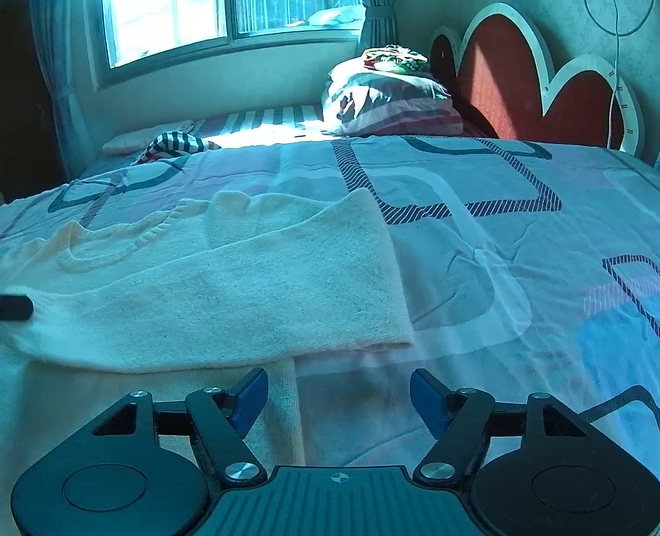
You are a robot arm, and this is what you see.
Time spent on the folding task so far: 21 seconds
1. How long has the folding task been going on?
It has been going on for 21 seconds.
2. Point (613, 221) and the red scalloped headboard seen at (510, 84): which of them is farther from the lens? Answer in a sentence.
Of point (613, 221) and the red scalloped headboard seen at (510, 84), the more remote from the camera is the red scalloped headboard seen at (510, 84).
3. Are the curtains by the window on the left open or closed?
Open
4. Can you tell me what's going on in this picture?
A black gripper is held over a bed where a pale sweater is laid out with a sleeve folded across it, with a window and a red headboard behind.
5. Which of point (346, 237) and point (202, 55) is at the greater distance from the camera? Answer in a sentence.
Of point (346, 237) and point (202, 55), the more distant from the viewpoint is point (202, 55).
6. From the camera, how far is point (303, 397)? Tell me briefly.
The camera sees point (303, 397) at a depth of 16.1 cm.
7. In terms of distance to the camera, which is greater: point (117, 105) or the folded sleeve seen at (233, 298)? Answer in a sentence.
For point (117, 105) versus the folded sleeve seen at (233, 298), the deeper object is point (117, 105).
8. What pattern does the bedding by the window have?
It has light and dark stripes.
